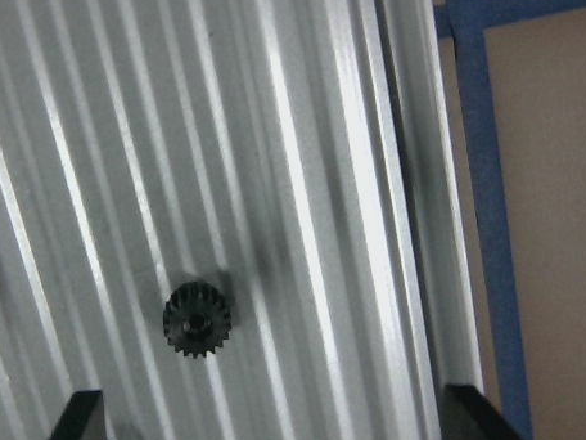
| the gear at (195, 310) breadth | 21 mm |
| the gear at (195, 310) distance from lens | 188 mm |
